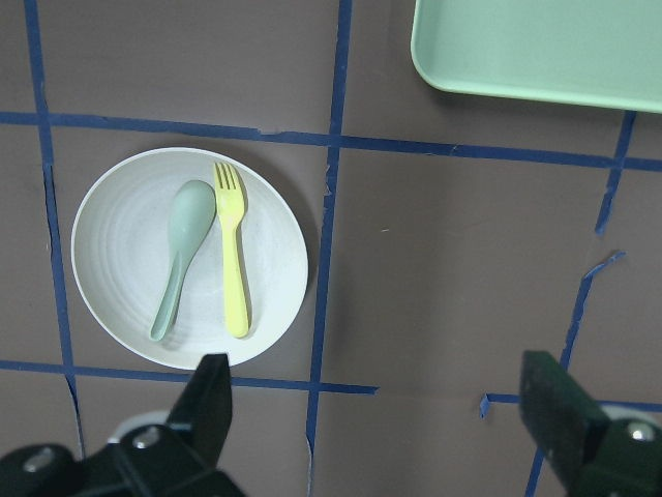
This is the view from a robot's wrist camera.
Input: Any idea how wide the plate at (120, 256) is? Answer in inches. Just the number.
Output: 7.7
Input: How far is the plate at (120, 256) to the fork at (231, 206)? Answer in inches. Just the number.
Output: 4.3
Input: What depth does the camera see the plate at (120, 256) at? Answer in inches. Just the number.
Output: 16.6
